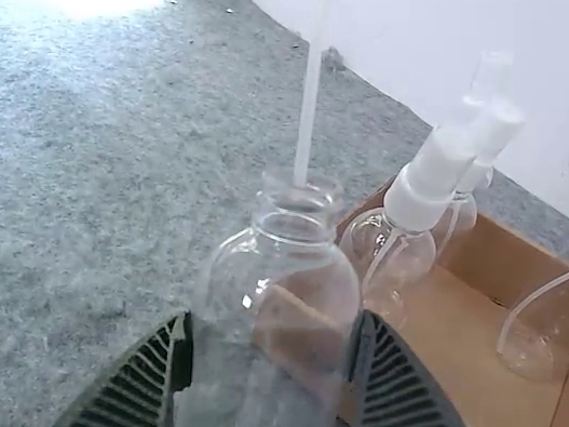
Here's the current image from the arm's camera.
Determine the distance from pixel (168,331) to pixel (217,123). [millimetres] Format: JSON
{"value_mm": 309}
What's the range from the camera to pixel (25,137)? [millimetres] Format: JSON
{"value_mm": 338}
depth from camera for pixel (168,331)
[millimetres] Format: JSON
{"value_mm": 118}
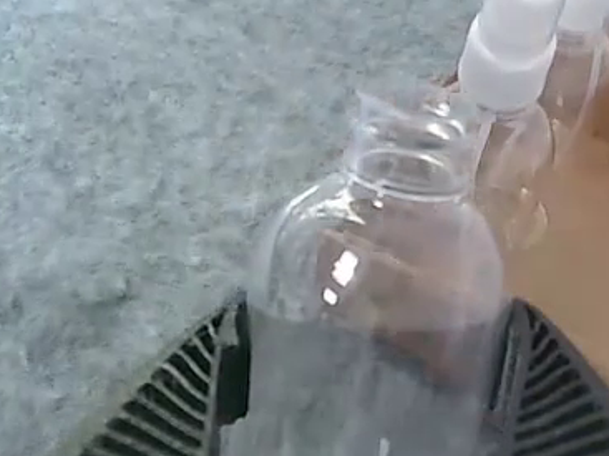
Determine the distance from pixel (208,83) to pixel (453,27). [millimetres] Format: JSON
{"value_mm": 133}
What's the range from the camera to pixel (336,155)? [millimetres] Format: JSON
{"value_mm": 321}
depth from camera for pixel (475,88)
[millimetres] Format: JSON
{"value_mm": 187}
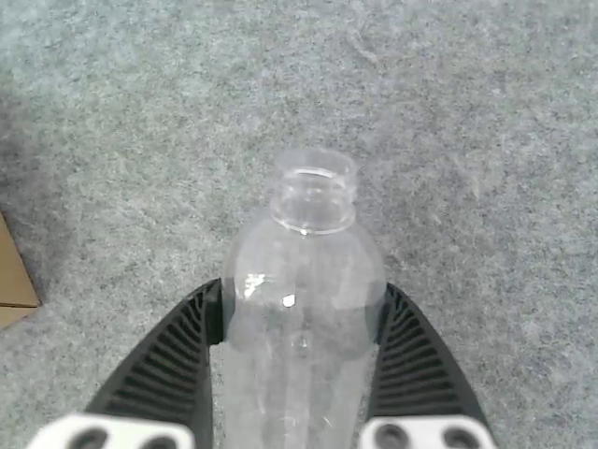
Determine the distance from pixel (89,350) to pixel (110,110). [millimetres] Format: JSON
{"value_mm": 134}
What's the range from the camera to pixel (572,334)? [millimetres] Format: JSON
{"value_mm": 209}
depth from camera for pixel (57,211)
[millimetres] Format: JSON
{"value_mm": 232}
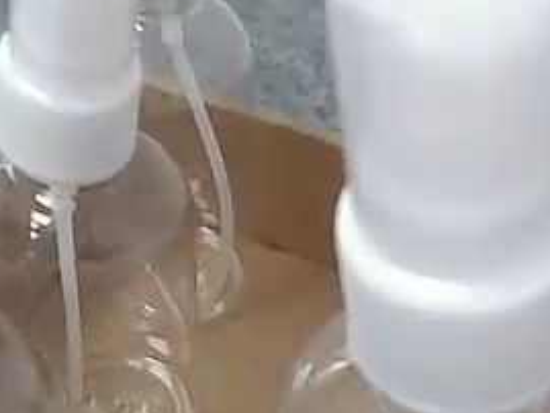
Determine the distance from pixel (299,127) to pixel (221,37). [millimetres] Format: JSON
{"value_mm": 48}
What's the range from the camera to pixel (5,203)? [millimetres] Format: JSON
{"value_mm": 178}
depth from camera for pixel (84,1)
[millimetres] Format: JSON
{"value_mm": 145}
